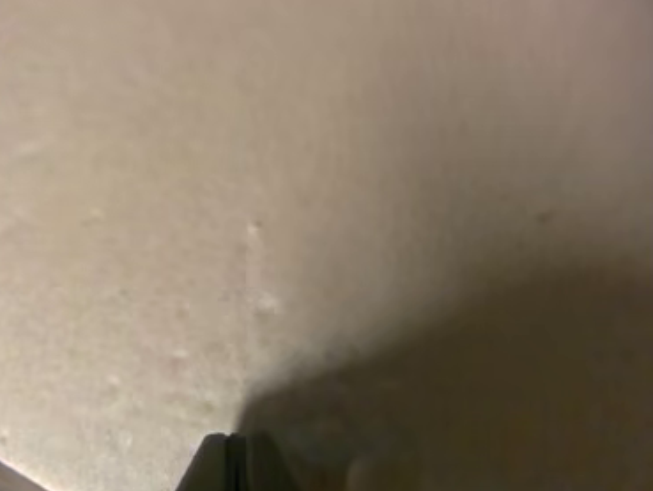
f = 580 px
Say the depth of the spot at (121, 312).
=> approx. 104 mm
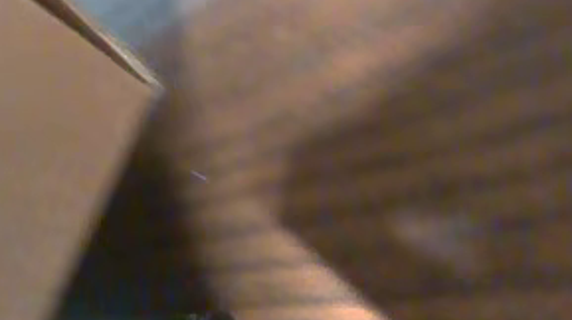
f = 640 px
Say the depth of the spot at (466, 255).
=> approx. 94 mm
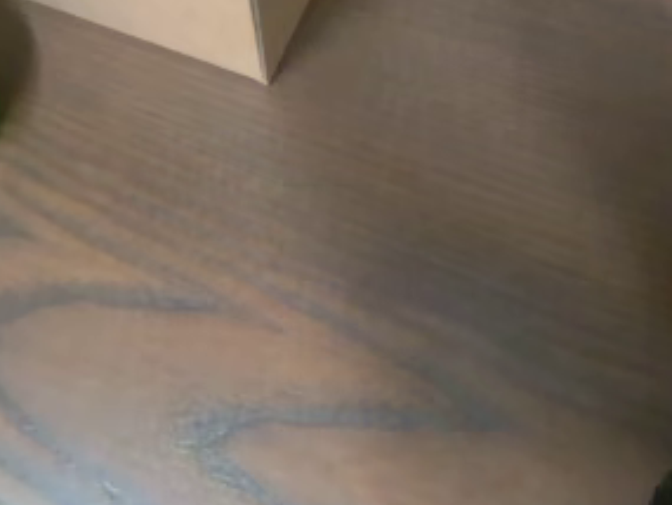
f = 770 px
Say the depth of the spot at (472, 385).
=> approx. 277 mm
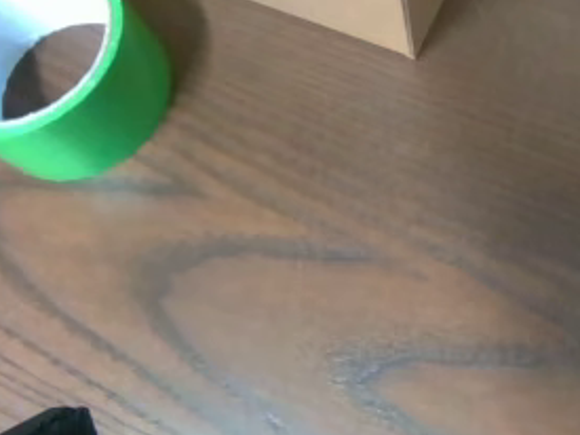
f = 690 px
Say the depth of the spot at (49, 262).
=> approx. 320 mm
